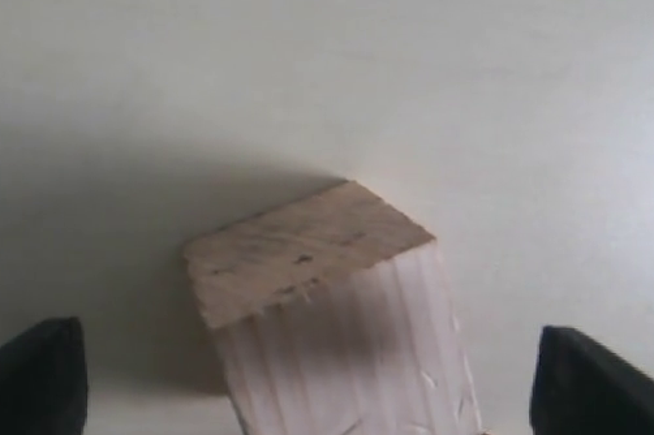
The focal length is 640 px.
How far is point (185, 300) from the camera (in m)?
0.168
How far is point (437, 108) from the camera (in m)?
0.175
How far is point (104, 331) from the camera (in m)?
0.164
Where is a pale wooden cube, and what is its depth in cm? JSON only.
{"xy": [323, 296], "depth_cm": 12.6}
